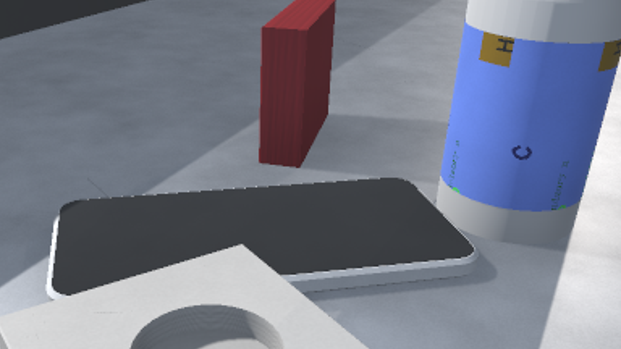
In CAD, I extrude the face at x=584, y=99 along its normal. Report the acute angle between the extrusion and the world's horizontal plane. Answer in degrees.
0°.

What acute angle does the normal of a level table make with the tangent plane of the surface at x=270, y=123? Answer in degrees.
0°.

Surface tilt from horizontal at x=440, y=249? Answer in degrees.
0°.

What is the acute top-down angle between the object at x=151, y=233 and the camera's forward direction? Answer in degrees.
73°.

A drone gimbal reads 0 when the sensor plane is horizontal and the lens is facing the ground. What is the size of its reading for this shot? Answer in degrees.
66°.

